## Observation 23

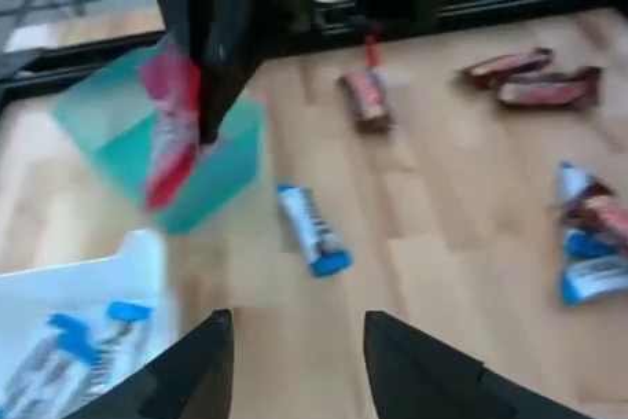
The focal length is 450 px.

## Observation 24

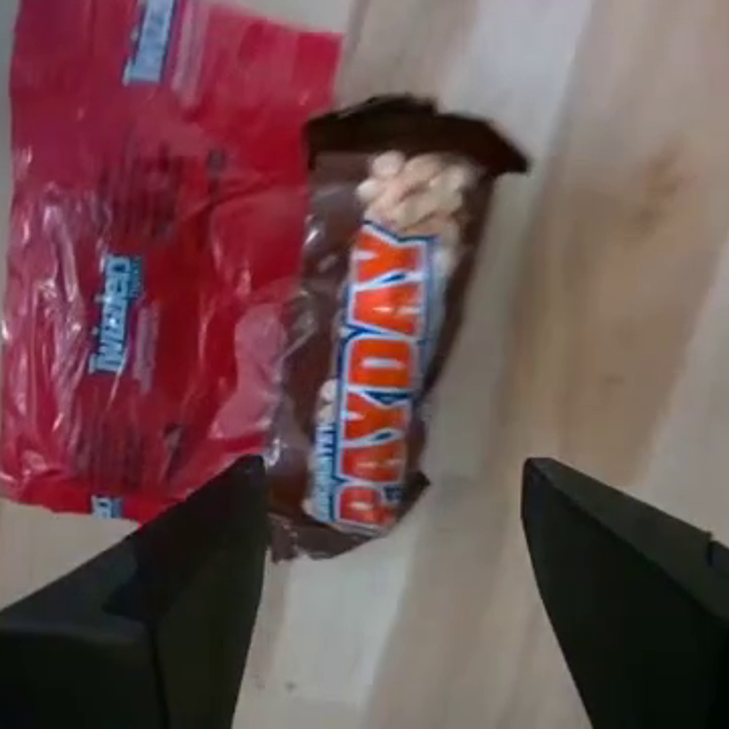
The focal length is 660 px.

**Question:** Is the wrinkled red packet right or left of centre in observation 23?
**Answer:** left

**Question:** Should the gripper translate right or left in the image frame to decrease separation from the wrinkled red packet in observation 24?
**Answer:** left

